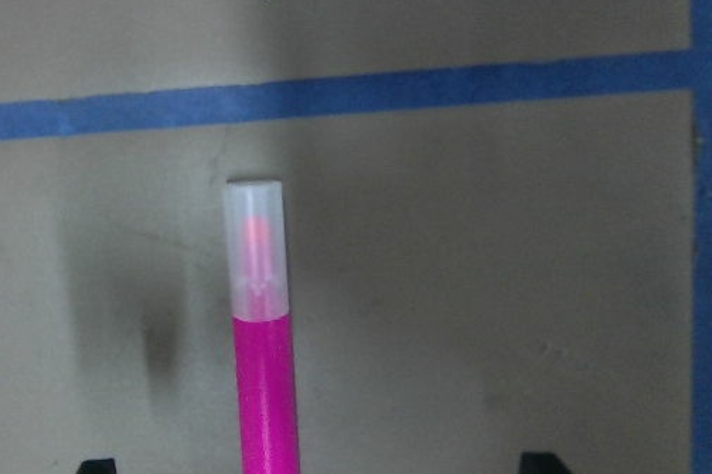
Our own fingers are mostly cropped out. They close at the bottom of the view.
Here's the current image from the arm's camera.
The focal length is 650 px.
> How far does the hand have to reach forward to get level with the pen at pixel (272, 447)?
~1.6 cm
